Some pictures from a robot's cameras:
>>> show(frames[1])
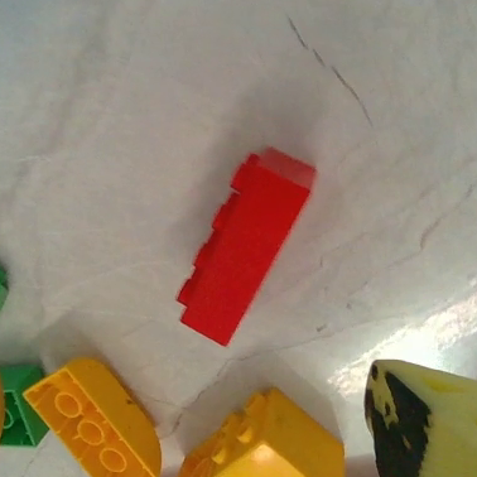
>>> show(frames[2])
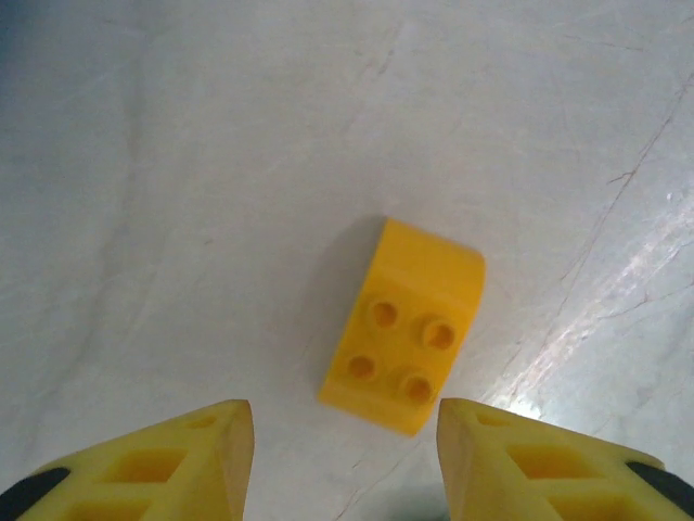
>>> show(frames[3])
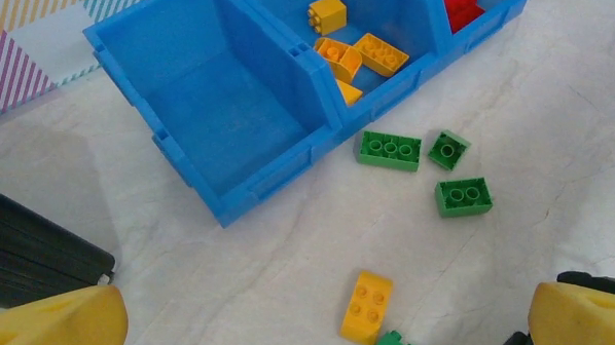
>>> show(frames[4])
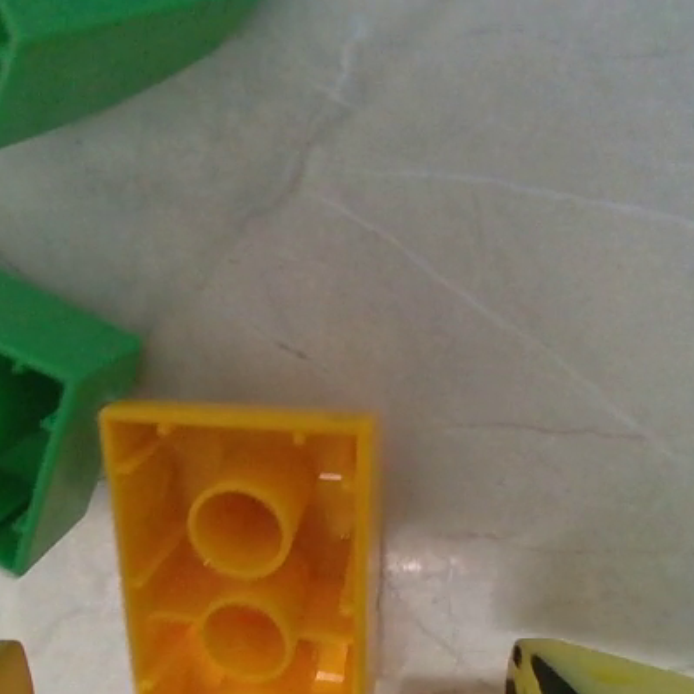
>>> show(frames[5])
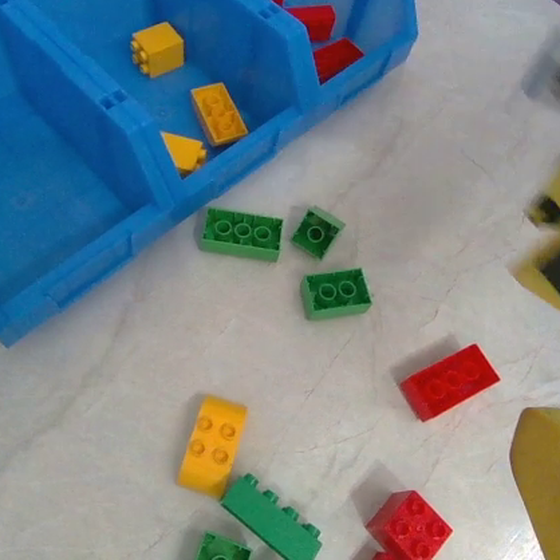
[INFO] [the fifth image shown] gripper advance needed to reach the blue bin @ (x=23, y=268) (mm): 295
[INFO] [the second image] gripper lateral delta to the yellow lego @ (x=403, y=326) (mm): right: 17
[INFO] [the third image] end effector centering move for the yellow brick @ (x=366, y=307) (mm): right: 38 and down: 203
